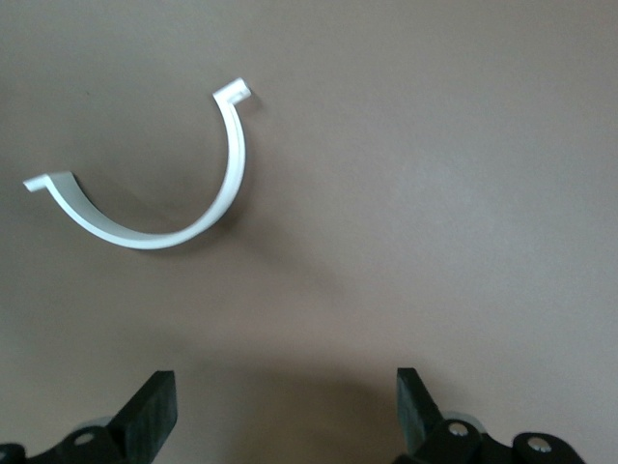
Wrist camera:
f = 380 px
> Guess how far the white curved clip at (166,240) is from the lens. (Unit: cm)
The camera sees the white curved clip at (166,240) at a depth of 30.0 cm.
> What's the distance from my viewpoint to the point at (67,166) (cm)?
The camera is separated from the point at (67,166) by 31.2 cm.
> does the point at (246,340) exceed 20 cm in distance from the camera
Yes.
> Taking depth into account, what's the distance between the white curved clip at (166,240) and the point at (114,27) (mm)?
Between the white curved clip at (166,240) and the point at (114,27), the distance is 171 mm.
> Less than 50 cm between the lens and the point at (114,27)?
Yes.
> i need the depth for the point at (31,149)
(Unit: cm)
From the viewpoint of this photo, the point at (31,149) is 31.0 cm away.
